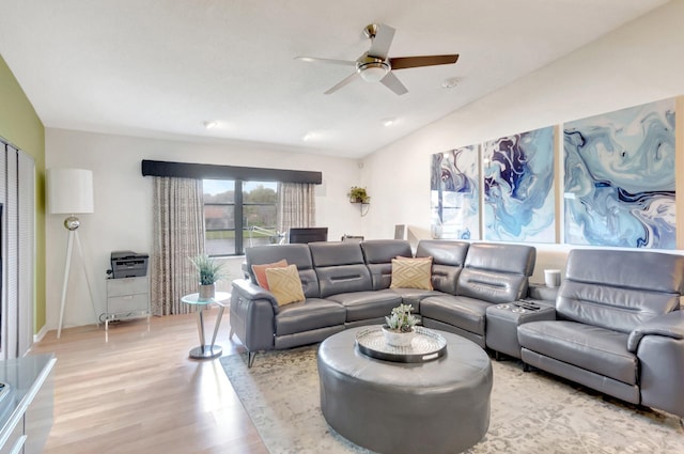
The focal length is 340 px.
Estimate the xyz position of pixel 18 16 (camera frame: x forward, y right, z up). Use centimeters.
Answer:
(241, -227, 148)

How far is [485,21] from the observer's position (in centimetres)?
298

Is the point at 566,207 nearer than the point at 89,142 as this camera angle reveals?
Yes

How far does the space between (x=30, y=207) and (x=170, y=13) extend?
2.67 metres

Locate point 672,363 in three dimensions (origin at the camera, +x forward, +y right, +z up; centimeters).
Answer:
(210, 201, -83)

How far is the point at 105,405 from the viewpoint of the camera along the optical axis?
8.25 ft

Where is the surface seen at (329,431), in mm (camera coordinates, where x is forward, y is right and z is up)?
(2166, -77, -1284)

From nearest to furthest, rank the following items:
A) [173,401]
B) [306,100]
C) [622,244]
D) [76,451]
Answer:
[76,451] → [173,401] → [622,244] → [306,100]

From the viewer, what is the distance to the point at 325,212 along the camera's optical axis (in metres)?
6.42

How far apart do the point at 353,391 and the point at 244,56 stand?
9.56 feet

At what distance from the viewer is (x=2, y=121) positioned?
2795mm

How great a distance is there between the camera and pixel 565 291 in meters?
3.18

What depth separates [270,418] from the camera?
7.61ft

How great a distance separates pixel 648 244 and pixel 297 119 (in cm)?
406

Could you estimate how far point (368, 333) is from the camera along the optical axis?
2641 millimetres

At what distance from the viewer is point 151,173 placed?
481 centimetres

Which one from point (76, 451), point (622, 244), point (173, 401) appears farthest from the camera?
point (622, 244)

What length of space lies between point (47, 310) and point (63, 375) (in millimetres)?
1797

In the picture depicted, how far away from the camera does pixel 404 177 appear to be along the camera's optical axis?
5.76 meters

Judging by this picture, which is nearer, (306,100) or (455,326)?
(455,326)

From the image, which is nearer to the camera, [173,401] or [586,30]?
[173,401]

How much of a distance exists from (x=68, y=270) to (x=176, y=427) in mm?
3224

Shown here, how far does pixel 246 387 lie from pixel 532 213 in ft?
11.4
